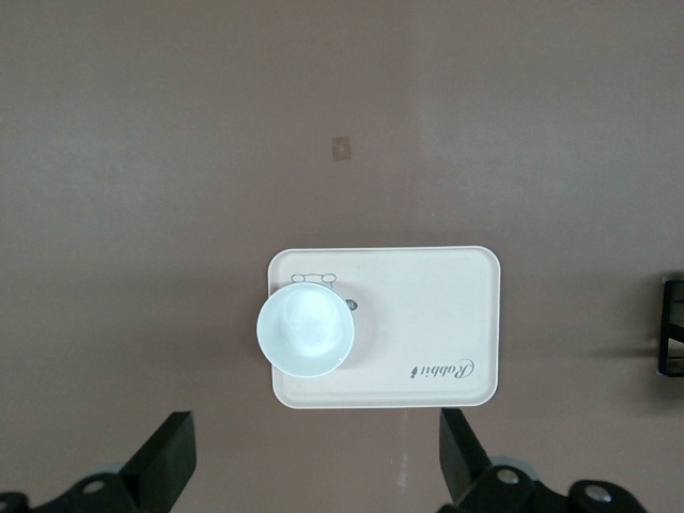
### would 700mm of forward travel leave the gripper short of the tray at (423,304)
Nope

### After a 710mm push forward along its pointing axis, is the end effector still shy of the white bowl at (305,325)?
Nope

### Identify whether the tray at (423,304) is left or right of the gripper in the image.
Right

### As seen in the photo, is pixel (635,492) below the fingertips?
Yep

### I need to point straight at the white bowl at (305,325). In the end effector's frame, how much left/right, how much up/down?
Left 43mm / down 55mm

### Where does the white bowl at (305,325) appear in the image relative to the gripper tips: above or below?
Above

